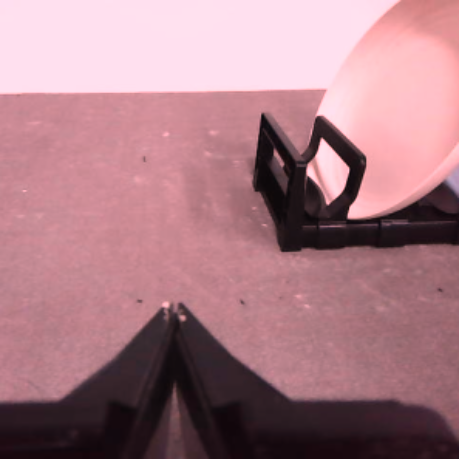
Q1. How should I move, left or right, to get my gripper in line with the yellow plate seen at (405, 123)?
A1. The side of the gripper that the yellow plate seen at (405, 123) is on is the right.

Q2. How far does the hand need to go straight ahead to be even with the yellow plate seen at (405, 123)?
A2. The forward distance from the fingertips along the gripper's axis to the yellow plate seen at (405, 123) is 25.9 centimetres.

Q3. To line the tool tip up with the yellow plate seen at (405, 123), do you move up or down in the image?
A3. In the camera picture, the vertical way to aim at the yellow plate seen at (405, 123) is up.

